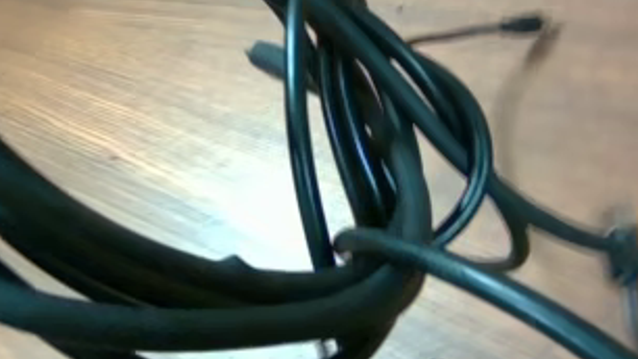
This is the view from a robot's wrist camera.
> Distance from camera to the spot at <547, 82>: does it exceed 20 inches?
Nope
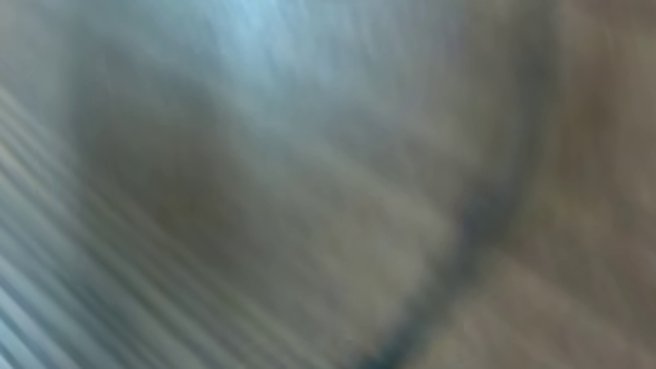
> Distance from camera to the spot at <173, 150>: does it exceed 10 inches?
Nope
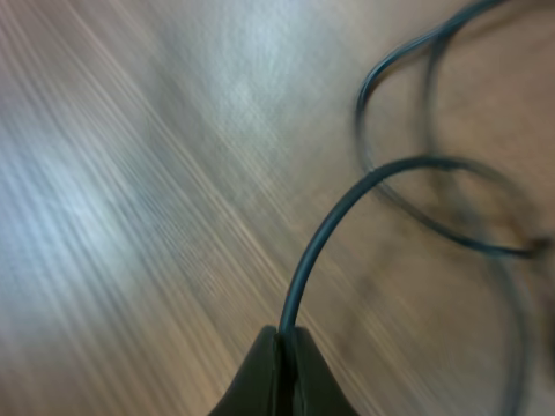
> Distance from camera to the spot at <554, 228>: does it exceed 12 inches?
Nope
